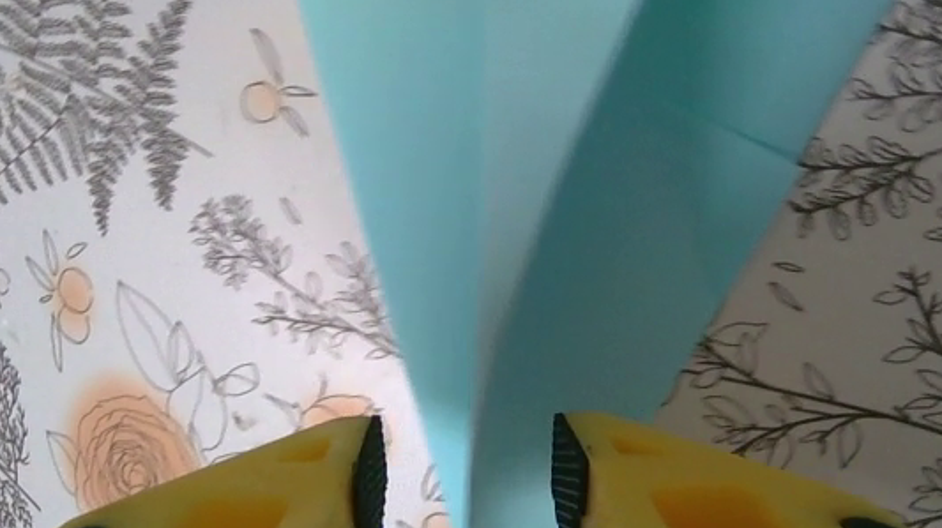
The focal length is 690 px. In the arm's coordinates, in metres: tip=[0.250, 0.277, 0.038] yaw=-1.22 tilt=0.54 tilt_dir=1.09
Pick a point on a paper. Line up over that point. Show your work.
Paper: at (633, 149)
Where the gripper would land: (524, 383)
Gap right in the image ≈ 0.019 m
Gap up in the image ≈ 0.039 m
Image right, in the arm's axes = (cos(yaw), sin(yaw)) = (cos(-1.22), sin(-1.22)) = (0.344, -0.939)
Image up, in the arm's axes = (-sin(yaw), cos(yaw)) = (0.939, 0.344)
Move = gap right * image right + gap up * image up = 0.019 * (0.344, -0.939) + 0.039 * (0.939, 0.344) = (0.043, -0.004) m
Target = tip + move = (0.250, 0.277) + (0.043, -0.004) = (0.293, 0.273) m
Length of the move = sqrt(0.043^2 + (-0.004)^2) = 0.043 m
Already lined up (within 0.02 m)? 0.043 >= 0.02, so no
